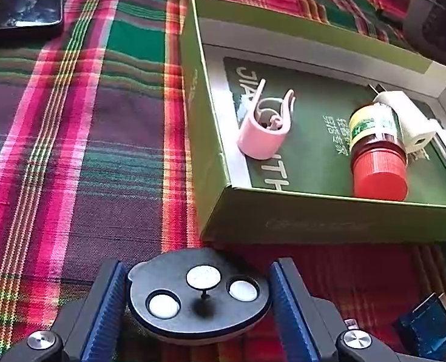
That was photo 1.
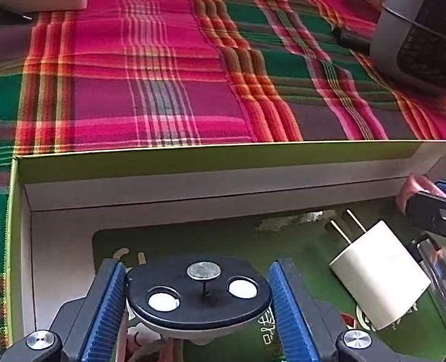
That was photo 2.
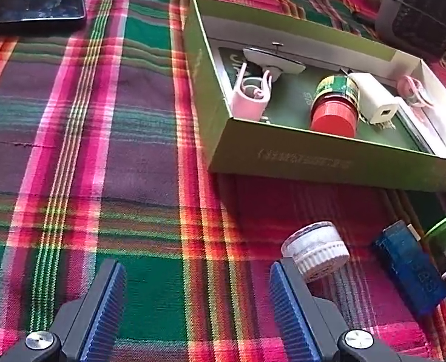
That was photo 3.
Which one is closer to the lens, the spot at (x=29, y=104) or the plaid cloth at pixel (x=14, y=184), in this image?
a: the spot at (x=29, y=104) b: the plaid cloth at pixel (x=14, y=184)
b
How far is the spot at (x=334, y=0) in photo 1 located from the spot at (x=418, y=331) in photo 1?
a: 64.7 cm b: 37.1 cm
b
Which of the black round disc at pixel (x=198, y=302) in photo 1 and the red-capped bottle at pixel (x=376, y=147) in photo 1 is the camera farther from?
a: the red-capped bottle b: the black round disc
a
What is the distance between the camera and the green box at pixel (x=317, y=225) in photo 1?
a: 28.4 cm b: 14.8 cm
b
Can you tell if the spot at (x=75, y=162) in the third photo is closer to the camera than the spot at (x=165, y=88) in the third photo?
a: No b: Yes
b
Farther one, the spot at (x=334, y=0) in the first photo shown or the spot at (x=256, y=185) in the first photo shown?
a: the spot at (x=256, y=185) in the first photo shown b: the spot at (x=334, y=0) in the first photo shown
b
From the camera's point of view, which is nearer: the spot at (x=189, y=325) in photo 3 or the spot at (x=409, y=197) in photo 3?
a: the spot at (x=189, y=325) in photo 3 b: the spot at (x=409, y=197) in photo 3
a
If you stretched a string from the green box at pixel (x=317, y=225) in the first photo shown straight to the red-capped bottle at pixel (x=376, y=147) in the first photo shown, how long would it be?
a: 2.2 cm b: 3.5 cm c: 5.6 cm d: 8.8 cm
c
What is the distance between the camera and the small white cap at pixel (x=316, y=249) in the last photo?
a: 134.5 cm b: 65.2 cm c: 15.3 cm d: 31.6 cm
c
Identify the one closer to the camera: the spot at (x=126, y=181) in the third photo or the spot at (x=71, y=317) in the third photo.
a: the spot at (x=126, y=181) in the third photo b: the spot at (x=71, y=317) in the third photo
b
